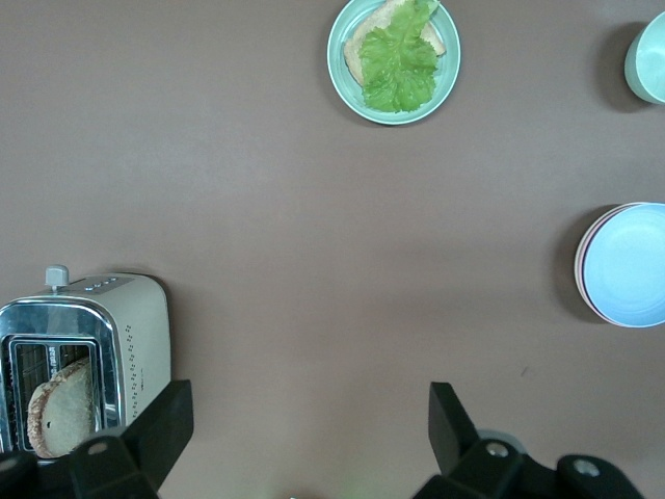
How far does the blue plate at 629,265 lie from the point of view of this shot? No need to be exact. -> About 66 centimetres.
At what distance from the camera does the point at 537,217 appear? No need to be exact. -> About 66 centimetres.
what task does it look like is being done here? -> making a sandwich
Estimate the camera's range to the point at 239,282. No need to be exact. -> About 66 centimetres.
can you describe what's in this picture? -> a gray tabletop with a toaster holding a slice of bread, a plate of bread and lettuce, a stack of plates and a light teal bowl or cup, with black gripper parts along the bottom edge.
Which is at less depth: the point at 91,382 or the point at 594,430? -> The point at 91,382.
